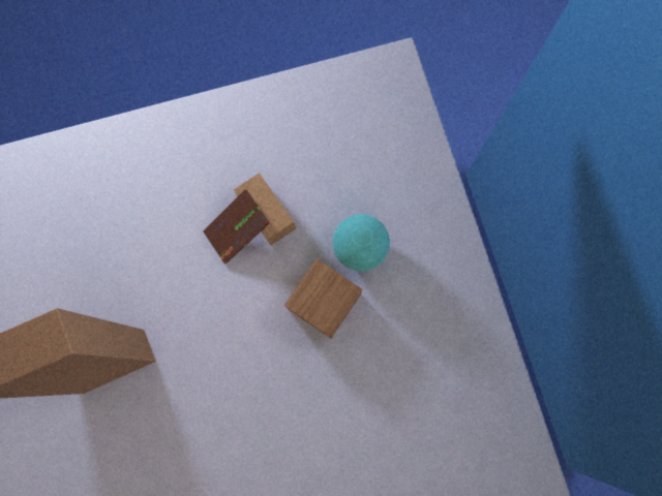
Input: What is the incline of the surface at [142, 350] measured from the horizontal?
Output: 90 degrees.
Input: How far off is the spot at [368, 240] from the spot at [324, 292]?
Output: 8 centimetres.
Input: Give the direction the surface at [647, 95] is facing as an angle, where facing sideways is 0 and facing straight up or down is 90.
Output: 0 degrees.
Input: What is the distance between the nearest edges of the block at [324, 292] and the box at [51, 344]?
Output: 17 centimetres.
